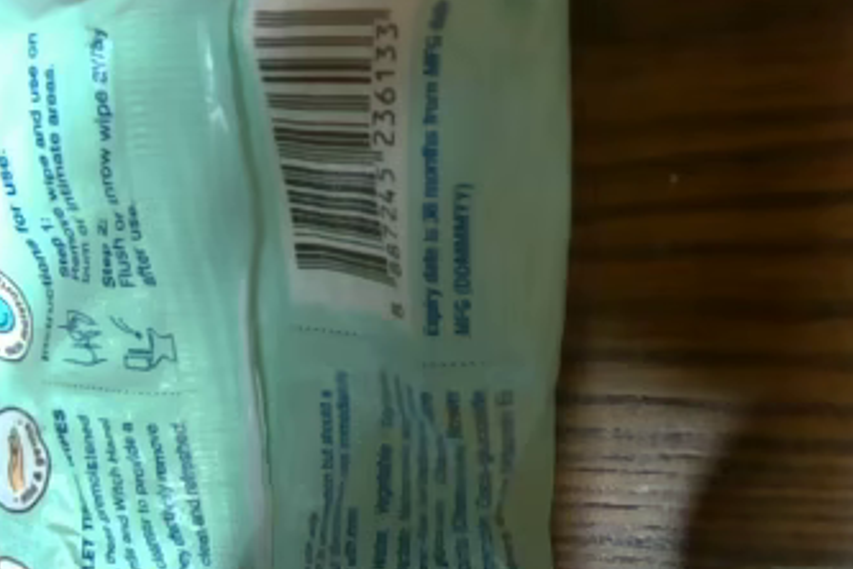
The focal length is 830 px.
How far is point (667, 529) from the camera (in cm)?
10.2
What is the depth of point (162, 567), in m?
0.097
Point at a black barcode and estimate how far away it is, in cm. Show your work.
Position in the image: (326, 49)
Endpoints: (326, 9), (335, 275)
Size in the image = √((335 − 326)² + (275 − 9)²) = 266 px
Real size ≈ 2.3 cm
Distance = focal length × real size ÷ size in the image = 830 × 2.3 ÷ 266 = 7.2 cm
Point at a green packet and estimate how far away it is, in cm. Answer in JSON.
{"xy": [219, 106], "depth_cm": 7.6}
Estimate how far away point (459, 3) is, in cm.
6.7
